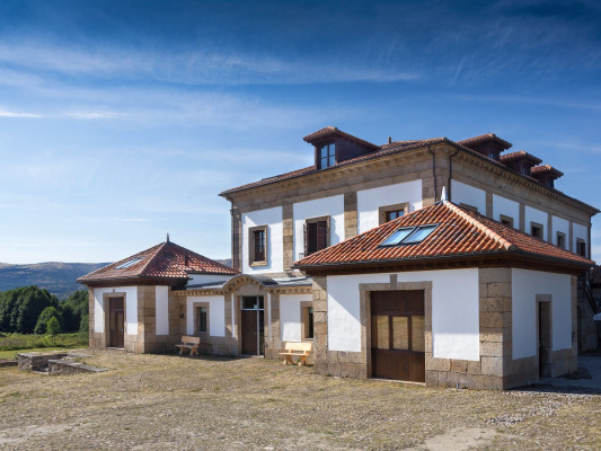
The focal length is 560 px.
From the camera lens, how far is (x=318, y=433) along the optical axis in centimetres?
868

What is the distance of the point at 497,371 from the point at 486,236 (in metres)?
3.00

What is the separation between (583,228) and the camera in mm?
28945

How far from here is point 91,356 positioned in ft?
72.2

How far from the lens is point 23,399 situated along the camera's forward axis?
13.2 metres

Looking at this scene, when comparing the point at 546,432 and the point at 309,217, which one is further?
the point at 309,217

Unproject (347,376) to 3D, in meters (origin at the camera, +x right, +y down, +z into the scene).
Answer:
(1.24, 3.95, 14.59)

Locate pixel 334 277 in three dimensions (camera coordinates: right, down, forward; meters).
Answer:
(0.91, 1.41, 15.00)

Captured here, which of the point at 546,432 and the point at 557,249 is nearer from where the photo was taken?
the point at 546,432

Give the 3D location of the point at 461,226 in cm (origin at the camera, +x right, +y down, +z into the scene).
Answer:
(401, 1, 1376)

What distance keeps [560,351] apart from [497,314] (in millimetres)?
4065

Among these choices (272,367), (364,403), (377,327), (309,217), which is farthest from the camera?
(309,217)

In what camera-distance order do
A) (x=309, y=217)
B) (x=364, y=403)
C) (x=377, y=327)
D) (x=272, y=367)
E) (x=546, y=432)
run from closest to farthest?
(x=546, y=432) < (x=364, y=403) < (x=377, y=327) < (x=272, y=367) < (x=309, y=217)

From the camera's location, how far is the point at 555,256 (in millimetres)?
13505

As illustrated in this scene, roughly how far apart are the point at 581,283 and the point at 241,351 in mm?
14128

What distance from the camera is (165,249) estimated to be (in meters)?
25.7

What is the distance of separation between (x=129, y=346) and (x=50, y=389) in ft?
30.0

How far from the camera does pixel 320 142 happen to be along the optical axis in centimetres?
2149

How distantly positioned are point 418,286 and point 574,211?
17970 millimetres

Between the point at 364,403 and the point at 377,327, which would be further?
the point at 377,327

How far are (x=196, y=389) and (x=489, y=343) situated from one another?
6971 millimetres

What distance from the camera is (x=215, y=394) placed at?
506 inches

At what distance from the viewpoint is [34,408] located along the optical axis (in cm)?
1176
